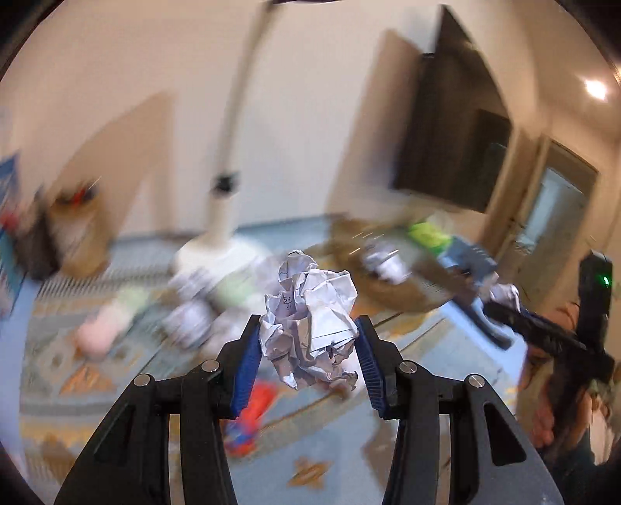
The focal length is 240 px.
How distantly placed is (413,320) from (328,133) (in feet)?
1.327

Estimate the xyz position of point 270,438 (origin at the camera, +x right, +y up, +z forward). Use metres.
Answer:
(-0.036, -0.172, 0.182)

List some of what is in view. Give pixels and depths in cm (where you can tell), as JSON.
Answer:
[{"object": "patterned rug", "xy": [342, 461], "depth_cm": 17.2}, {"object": "crumpled white paper ball", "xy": [310, 306], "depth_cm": 10.4}, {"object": "dark screen", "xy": [454, 136], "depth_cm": 51.5}, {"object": "basket", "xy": [392, 291]}]

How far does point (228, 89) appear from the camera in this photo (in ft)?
0.982

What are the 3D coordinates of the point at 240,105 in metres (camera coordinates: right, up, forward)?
(-0.092, 0.210, 0.269)

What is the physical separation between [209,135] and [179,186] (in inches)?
3.95

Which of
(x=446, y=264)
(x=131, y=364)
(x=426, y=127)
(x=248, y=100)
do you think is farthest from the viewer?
(x=446, y=264)

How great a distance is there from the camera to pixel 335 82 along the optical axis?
1.248 feet

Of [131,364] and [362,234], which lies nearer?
[131,364]

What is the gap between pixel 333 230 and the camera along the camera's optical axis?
1.484 feet

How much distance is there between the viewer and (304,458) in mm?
170

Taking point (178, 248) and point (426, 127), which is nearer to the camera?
point (178, 248)

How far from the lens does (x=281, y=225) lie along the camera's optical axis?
52.4 centimetres

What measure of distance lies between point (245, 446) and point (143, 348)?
0.526 ft

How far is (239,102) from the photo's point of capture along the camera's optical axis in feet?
0.871

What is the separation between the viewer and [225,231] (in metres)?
0.371

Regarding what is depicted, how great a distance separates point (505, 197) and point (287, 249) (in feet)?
8.304

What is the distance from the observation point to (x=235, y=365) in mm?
77
